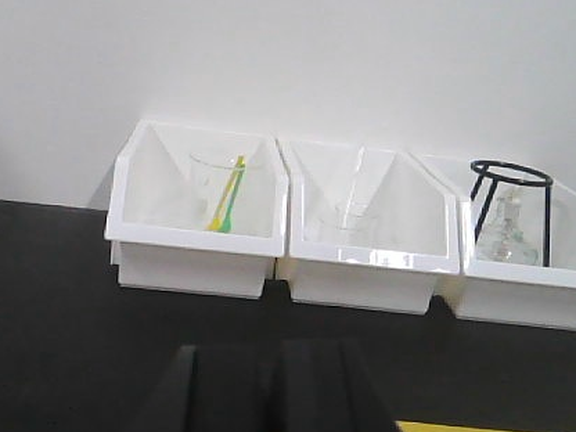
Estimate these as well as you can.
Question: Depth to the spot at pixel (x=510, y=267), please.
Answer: Roughly 62.8 centimetres.

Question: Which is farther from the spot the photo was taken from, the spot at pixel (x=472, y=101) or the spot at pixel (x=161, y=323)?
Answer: The spot at pixel (x=472, y=101).

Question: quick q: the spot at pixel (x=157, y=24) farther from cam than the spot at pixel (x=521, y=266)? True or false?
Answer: True.

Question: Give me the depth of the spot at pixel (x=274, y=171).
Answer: Roughly 64.1 centimetres.

